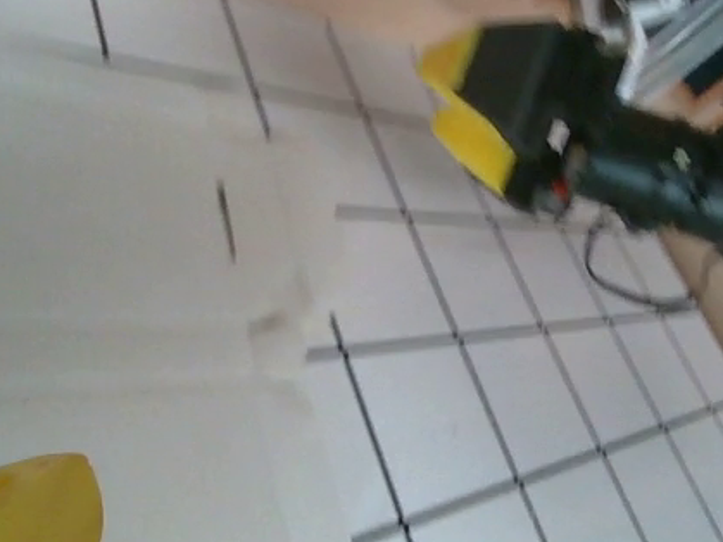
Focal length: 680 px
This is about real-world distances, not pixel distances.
The straight-line distance between pixel (31,485) and pixel (323,535) is twenty-seven centimetres.
The distance from the camera to pixel (558,280) is fifty-eight centimetres.
Pixel (392,368) has a depth from the camera of forty-two centimetres.
The camera sees pixel (31,485) at a depth of nine centimetres.
Looking through the camera, pixel (21,523) is about eight centimetres away.
Relative to the camera, pixel (323,535) sits at a depth of thirty-four centimetres.
Relative to the camera, pixel (64,211) sits at a depth of thirty-five centimetres.
A straight line from pixel (592,428) to pixel (21,523) would be forty-eight centimetres long.
